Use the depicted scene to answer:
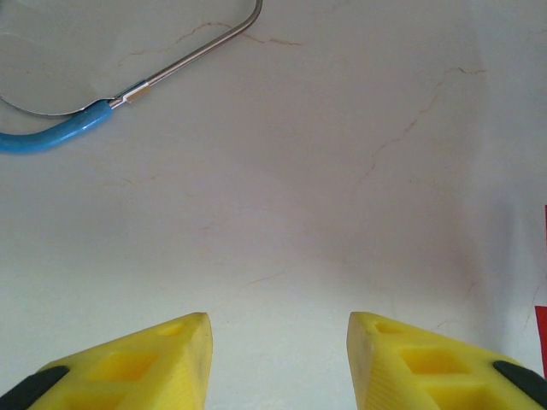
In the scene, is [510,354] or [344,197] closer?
[344,197]

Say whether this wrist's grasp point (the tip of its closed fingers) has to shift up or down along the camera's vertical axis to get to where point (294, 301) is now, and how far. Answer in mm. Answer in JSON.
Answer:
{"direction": "down", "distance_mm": 32}

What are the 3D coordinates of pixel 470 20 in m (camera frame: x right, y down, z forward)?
(0.203, -0.191, 0.343)

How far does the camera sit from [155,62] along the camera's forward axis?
0.195 meters

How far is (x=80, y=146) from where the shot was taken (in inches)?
6.92

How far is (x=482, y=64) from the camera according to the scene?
13.73 inches

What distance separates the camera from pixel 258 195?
22.2 cm

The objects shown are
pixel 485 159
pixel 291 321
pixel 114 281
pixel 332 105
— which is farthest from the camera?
pixel 485 159

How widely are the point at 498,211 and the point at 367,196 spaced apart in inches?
7.16

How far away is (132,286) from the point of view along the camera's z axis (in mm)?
184

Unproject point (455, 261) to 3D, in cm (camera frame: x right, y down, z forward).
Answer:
(17.0, 5.3, 31.1)

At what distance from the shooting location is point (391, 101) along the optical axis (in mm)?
283

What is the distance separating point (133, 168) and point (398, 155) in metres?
0.209

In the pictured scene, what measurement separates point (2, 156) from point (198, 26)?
0.429ft

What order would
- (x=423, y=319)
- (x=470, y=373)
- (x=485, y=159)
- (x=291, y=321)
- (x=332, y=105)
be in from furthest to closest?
1. (x=485, y=159)
2. (x=423, y=319)
3. (x=332, y=105)
4. (x=291, y=321)
5. (x=470, y=373)

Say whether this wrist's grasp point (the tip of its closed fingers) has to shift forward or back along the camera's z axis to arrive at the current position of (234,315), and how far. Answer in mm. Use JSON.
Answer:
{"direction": "forward", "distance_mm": 116}

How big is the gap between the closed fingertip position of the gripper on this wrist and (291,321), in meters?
0.142

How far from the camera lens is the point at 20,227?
0.532 feet

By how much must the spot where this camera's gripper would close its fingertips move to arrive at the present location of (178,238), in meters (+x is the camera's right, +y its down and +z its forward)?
(-0.058, -0.015, 0.103)

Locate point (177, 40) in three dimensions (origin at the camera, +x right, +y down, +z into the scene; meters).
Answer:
(-0.058, -0.099, 0.201)

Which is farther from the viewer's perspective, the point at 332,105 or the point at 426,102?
the point at 426,102

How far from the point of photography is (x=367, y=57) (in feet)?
0.897

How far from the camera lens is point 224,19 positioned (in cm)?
21.6

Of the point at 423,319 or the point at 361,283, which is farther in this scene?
the point at 423,319

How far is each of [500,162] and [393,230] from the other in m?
0.175

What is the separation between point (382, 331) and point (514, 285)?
1.191ft

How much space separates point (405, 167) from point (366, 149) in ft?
0.149
